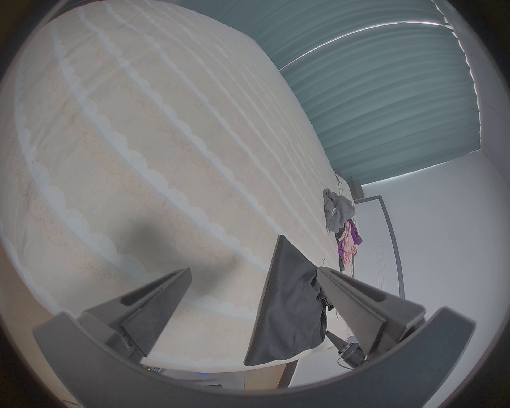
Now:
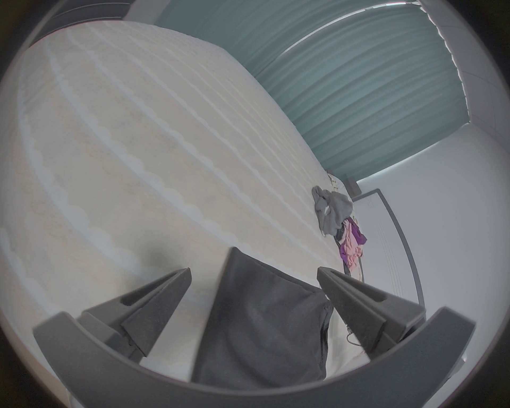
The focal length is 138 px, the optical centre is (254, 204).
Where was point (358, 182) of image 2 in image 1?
[362, 186]
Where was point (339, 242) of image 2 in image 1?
[338, 239]
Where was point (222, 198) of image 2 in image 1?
[275, 200]
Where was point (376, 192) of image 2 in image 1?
[377, 198]
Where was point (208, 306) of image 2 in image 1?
[269, 272]
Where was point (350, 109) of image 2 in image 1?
[365, 116]
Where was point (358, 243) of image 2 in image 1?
[355, 243]
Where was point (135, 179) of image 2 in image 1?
[231, 186]
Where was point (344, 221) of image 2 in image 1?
[346, 222]
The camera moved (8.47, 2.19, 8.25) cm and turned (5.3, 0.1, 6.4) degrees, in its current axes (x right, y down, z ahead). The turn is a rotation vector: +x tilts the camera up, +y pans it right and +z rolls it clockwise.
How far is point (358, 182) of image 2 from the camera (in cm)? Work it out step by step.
In image 1: (362, 186)
Lens distortion: too large to triangulate
Depth ≈ 150.3 cm
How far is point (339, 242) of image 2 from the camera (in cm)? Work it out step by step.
In image 1: (338, 239)
Lens distortion: too large to triangulate
Depth ≈ 58.1 cm
